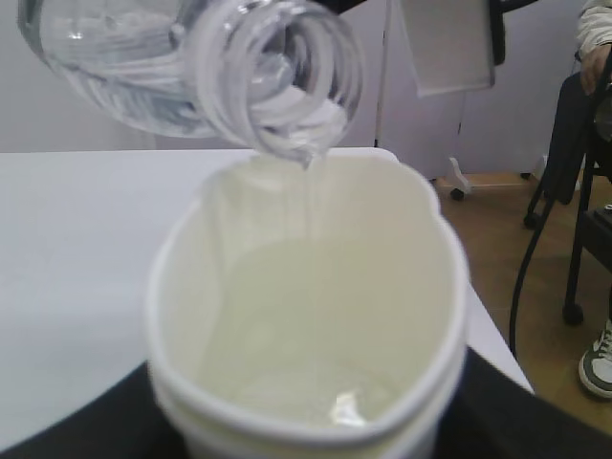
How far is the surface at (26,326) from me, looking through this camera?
I'd estimate 28.7 cm.

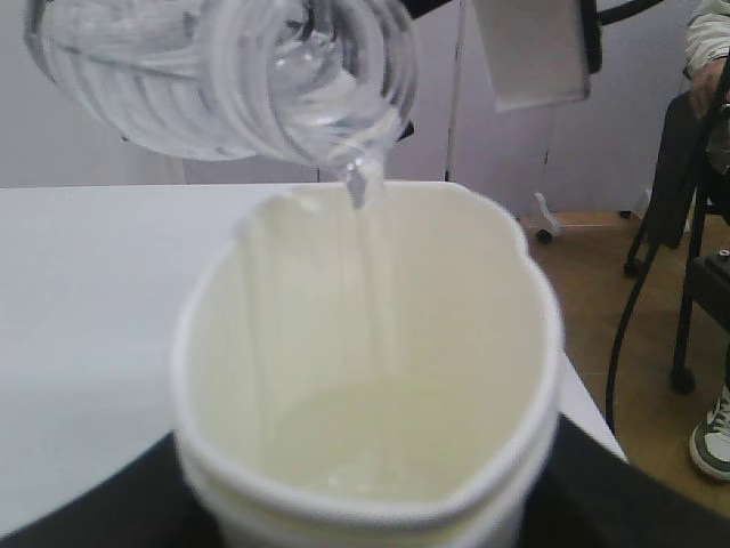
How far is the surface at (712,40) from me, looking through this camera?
I'd estimate 90.2 cm.

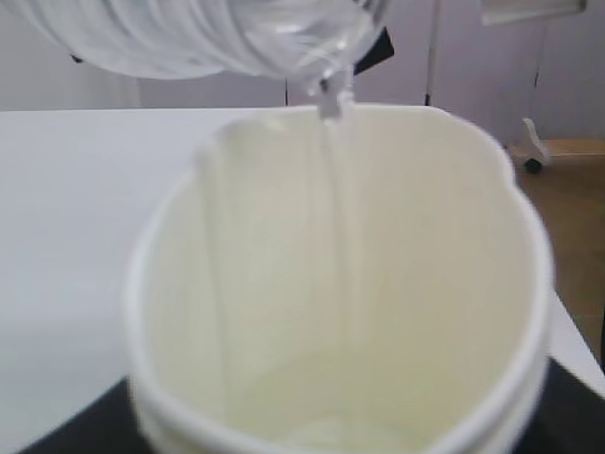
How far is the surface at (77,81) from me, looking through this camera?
I'd estimate 106.0 cm.

